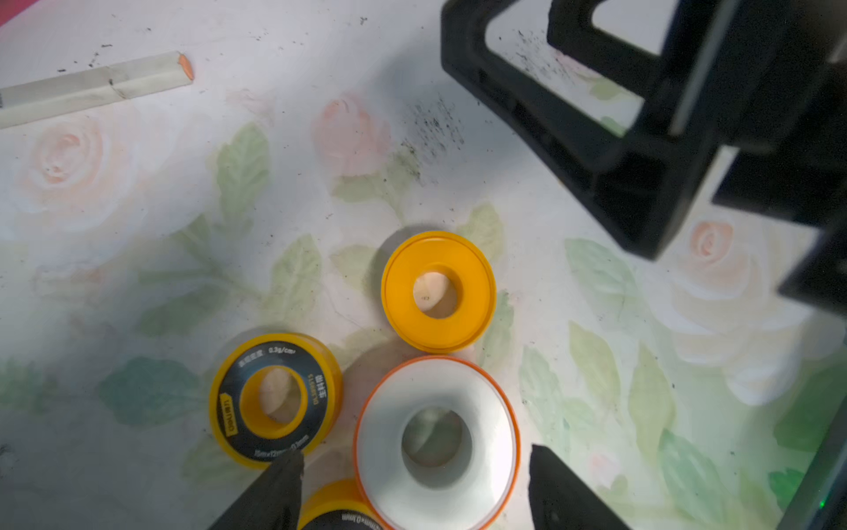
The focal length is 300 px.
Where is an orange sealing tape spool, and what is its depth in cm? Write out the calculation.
Position in the image: (442, 252)
Edges: (381, 292), (496, 292)
Apparent size = 496 - 381 = 115 px
Real size: about 5.5 cm
Distance from the camera = focal length * real size / apparent size = 300 * 5.5 / 115 = 14.3 cm
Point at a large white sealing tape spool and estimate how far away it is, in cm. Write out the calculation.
Position in the image: (454, 495)
Edges: (354, 442), (519, 442)
Apparent size = 519 - 354 = 165 px
Real size: about 6.8 cm
Distance from the camera = focal length * real size / apparent size = 300 * 6.8 / 165 = 12.4 cm
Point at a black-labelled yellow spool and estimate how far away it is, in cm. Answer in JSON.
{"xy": [251, 435], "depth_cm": 12.6}
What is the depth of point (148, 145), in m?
0.16
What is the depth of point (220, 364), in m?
0.14
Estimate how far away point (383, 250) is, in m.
0.16
